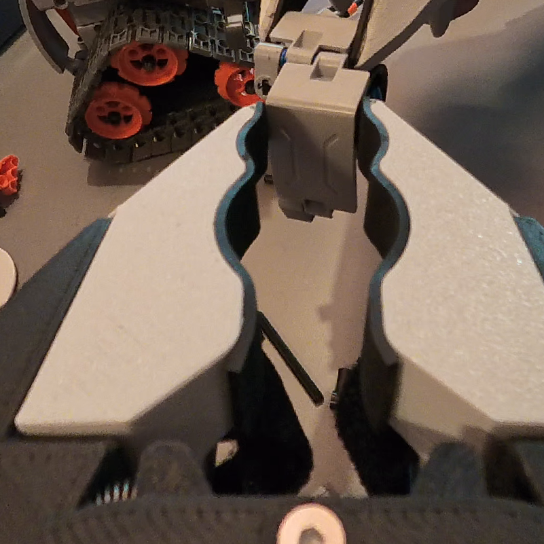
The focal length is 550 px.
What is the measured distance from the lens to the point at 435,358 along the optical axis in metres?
0.072

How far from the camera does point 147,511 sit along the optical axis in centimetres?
5.8

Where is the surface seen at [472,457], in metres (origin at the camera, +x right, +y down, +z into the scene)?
(0.022, 0.019, 0.062)

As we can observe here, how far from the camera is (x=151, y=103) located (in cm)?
33.2

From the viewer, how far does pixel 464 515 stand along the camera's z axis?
0.182 feet

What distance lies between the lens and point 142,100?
29.9cm

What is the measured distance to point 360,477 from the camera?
0.708 ft

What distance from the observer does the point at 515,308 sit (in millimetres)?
77

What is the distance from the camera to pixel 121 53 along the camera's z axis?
0.265 meters

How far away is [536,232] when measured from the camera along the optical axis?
8.7 centimetres
